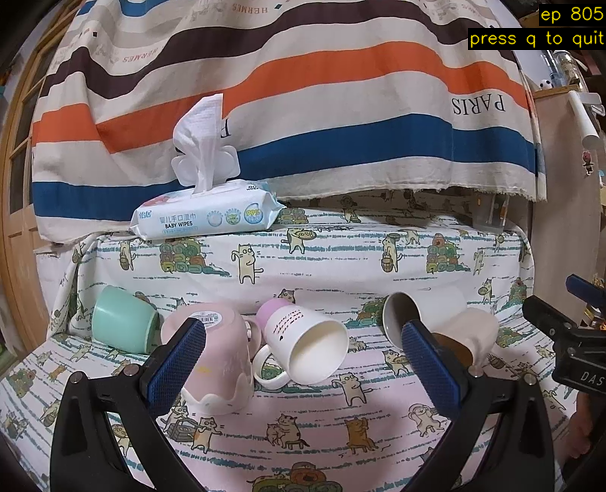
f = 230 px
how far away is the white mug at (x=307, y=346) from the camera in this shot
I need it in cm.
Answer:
27.9 centimeters
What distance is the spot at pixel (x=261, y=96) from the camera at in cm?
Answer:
30.3 centimeters
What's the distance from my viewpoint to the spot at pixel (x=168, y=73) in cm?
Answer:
23.4 centimeters
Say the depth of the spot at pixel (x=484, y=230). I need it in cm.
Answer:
34.5 centimeters
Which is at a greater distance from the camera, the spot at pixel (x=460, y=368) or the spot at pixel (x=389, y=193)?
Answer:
the spot at pixel (x=389, y=193)
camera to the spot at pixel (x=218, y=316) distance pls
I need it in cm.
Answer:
20.0 centimeters
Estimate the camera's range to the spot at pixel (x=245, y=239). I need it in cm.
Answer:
29.6 centimeters
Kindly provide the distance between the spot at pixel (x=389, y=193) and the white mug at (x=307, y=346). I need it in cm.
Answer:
35.7 centimeters
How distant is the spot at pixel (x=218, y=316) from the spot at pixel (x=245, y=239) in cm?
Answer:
12.3 centimeters
